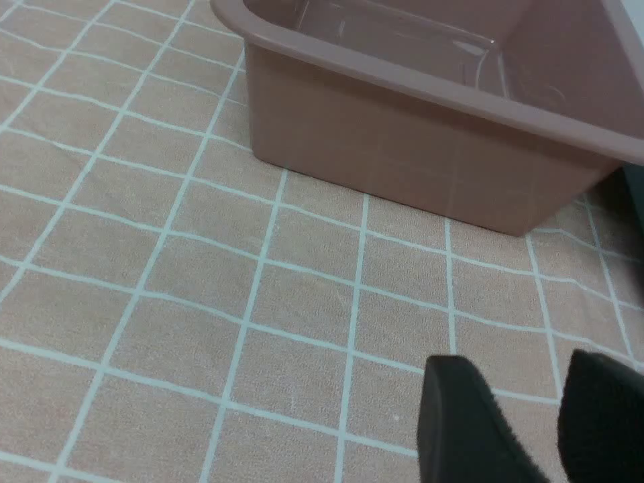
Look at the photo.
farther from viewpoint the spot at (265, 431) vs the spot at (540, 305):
the spot at (540, 305)
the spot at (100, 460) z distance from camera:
19.9 centimeters
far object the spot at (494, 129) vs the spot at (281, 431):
the spot at (494, 129)
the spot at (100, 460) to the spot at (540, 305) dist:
22.0 centimeters
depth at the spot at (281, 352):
24.9 centimeters
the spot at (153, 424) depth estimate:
21.3 centimeters
